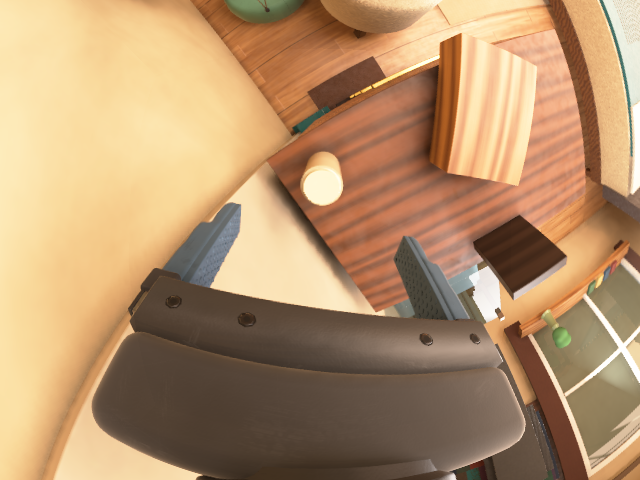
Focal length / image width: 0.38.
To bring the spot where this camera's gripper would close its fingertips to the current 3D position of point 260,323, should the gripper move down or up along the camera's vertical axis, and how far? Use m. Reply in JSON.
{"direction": "down", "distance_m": 0.025}

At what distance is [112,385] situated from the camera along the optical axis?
3.0cm

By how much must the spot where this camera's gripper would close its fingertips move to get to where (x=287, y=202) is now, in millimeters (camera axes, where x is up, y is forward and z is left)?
(98, 504, 90)

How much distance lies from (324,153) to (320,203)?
13.5 cm

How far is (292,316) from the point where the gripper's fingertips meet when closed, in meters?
0.095

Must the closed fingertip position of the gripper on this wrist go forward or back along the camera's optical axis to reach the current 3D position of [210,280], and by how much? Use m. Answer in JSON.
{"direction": "back", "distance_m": 0.050}

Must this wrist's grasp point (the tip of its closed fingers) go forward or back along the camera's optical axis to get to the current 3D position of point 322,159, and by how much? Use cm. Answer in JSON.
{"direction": "forward", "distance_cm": 27.5}

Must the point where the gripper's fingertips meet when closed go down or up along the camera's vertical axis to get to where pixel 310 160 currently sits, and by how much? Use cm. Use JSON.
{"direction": "up", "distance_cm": 15.2}

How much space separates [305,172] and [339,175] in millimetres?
57

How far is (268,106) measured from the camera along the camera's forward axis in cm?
136.5

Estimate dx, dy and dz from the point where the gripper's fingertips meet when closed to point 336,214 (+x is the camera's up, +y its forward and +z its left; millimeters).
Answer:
(56, 422, -38)

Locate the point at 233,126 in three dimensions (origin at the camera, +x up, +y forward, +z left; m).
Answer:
(0.399, 0.758, 0.304)

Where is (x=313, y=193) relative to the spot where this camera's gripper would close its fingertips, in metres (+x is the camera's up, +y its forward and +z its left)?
(0.073, 0.250, 0.012)

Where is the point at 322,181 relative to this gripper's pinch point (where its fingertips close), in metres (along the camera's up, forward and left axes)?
(0.091, 0.239, -0.003)

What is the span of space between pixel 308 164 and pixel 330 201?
0.298 feet

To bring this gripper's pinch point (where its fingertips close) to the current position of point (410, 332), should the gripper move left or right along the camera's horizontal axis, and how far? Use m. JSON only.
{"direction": "right", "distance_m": 0.025}

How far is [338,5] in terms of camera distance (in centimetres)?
77.5

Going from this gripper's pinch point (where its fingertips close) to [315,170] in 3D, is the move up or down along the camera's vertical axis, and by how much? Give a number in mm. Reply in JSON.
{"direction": "up", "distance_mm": 109}

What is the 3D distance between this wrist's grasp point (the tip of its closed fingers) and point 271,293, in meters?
0.271

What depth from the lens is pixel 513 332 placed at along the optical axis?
1586 mm
